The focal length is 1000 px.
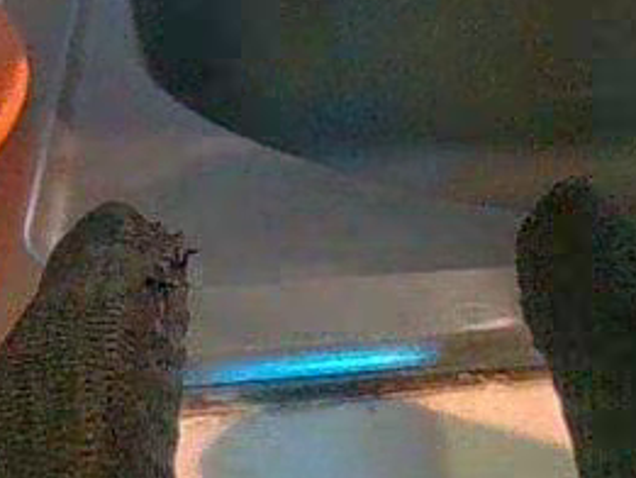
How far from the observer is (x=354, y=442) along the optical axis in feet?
0.395

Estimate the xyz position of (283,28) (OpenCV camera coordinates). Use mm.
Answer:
(-17, -101, 470)

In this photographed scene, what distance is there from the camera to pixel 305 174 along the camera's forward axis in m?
0.182

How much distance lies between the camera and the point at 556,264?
10.4 cm

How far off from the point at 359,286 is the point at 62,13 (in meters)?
0.151

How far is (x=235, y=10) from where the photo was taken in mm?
447

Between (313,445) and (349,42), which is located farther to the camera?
(349,42)

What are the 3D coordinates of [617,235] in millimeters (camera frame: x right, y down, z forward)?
(28, 0, 94)

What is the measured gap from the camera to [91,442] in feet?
0.239

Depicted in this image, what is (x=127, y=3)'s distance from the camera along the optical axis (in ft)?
0.933

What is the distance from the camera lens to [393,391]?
0.128 m

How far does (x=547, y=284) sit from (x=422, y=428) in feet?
0.087

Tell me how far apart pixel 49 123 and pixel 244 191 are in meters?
0.047

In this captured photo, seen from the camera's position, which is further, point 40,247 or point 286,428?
point 40,247

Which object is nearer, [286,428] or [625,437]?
[625,437]

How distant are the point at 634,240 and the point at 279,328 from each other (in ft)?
0.188

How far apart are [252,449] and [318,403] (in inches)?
0.45

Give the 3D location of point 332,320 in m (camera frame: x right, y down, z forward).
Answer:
(0.002, 0.011, 0.137)

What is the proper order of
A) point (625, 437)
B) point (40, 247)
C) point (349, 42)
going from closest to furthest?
point (625, 437) < point (40, 247) < point (349, 42)

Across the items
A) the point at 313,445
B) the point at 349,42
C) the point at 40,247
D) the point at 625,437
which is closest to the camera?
the point at 625,437

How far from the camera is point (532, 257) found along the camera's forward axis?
0.370 ft

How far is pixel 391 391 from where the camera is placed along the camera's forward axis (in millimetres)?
128
